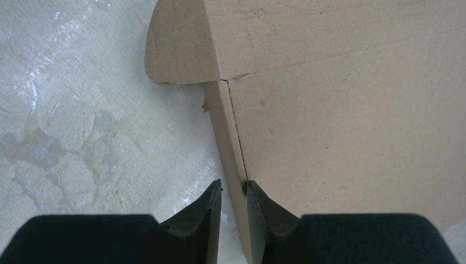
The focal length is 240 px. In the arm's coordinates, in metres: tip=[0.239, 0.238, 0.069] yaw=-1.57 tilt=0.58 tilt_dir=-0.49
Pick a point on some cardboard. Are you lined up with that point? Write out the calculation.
Cardboard: pixel (332, 76)
Where the gripper would land: (234, 177)
Gap right in the image: about 0.063 m
Gap up in the image: about 0.060 m
Image right, in the arm's axes = (cos(yaw), sin(yaw)) = (cos(-1.57), sin(-1.57)) = (0.001, -1.000)
Image up, in the arm's axes = (-sin(yaw), cos(yaw)) = (1.000, 0.001)
Move = gap right * image right + gap up * image up = 0.063 * (0.001, -1.000) + 0.060 * (1.000, 0.001) = (0.060, -0.063) m
New position = tip + move = (0.239, 0.238) + (0.060, -0.063) = (0.299, 0.175) m
Distance to move = sqrt(0.060^2 + (-0.063)^2) = 0.087 m
Lined up (within 0.02 m)? 0.087 >= 0.02, so no
